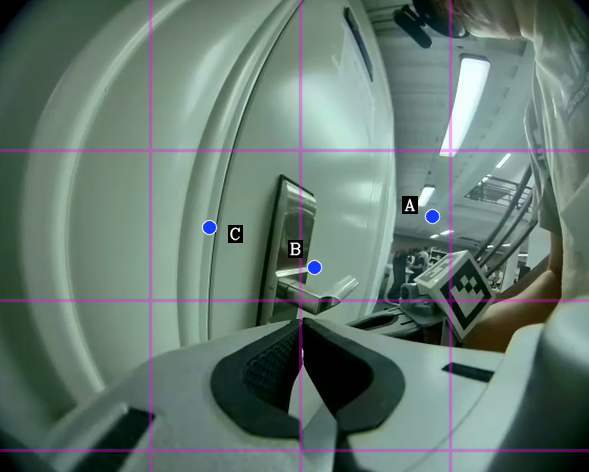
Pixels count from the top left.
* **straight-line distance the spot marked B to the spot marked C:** 19.3 centimetres.
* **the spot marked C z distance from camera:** 10.6 centimetres.
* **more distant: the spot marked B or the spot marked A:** The spot marked A.
